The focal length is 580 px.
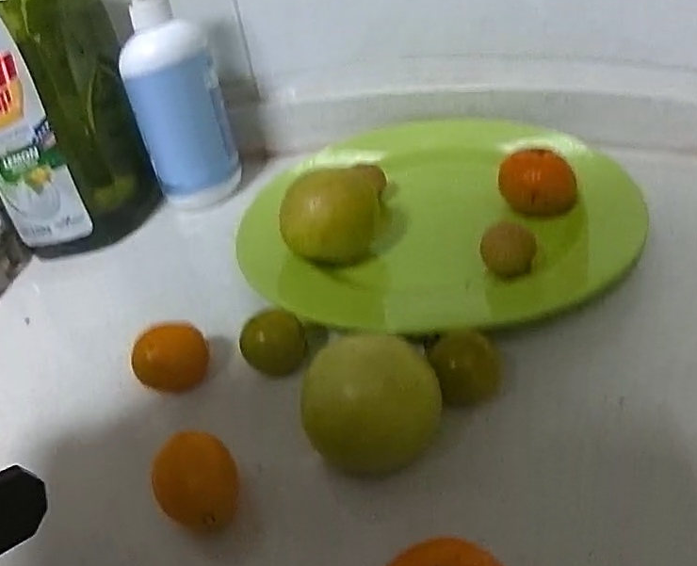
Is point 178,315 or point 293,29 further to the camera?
point 293,29

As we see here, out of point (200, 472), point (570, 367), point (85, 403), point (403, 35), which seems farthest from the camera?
point (403, 35)

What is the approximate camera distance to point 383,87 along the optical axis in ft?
1.351

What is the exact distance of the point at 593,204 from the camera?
294mm

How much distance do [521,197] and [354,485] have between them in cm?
18.0

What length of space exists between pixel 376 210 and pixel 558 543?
0.180m

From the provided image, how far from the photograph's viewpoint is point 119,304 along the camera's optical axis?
33.4cm

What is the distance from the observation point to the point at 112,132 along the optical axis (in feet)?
1.222

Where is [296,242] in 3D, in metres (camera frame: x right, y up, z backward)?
(-0.026, 0.020, -0.287)

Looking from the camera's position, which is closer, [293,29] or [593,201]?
[593,201]

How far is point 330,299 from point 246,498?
99 millimetres

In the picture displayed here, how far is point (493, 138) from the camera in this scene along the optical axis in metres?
0.372

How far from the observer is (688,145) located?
0.363m

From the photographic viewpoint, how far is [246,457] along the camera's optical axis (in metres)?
0.220

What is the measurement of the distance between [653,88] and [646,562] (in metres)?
0.329

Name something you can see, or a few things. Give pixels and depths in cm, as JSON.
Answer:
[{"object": "large green apple", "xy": [369, 402], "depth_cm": 18.2}]

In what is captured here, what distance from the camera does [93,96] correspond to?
0.351 metres

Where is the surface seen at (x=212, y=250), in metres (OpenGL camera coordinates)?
(-0.084, 0.022, -0.355)
